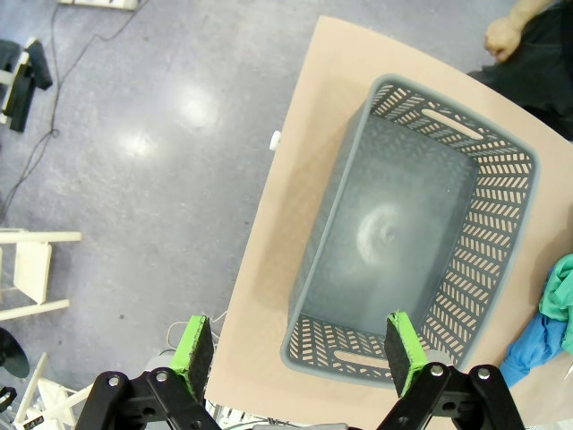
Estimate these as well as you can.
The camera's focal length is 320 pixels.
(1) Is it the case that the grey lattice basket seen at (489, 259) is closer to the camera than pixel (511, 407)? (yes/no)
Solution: No.
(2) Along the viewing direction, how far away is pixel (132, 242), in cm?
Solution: 128.5
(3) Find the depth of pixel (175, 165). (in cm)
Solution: 125.3
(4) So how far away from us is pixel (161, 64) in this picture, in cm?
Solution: 120.6
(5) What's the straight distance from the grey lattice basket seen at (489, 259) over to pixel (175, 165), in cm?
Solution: 117.7
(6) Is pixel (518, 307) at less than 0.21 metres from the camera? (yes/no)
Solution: No.
